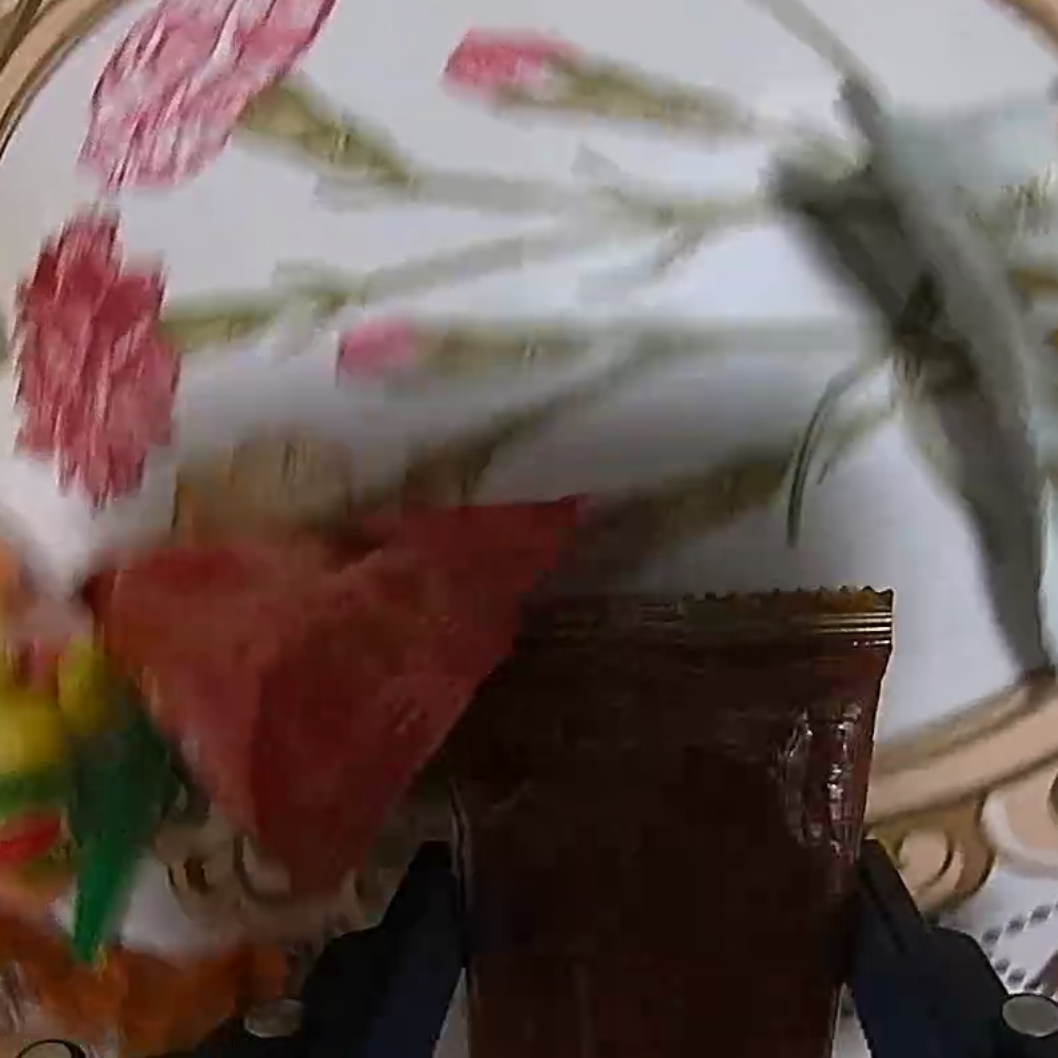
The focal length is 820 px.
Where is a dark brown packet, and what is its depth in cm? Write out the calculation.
Location: (658, 770)
Opposite edges: (465, 870), (853, 857)
Apparent span = sqrt((853 - 465)^2 + (870 - 857)^2) = 388 px
Physical span: about 5.0 cm
Distance = focal length * physical span / apparent span = 820 * 5.0 / 388 = 10.6 cm
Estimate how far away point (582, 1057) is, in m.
0.102
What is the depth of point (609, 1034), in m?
0.101
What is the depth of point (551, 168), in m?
0.098
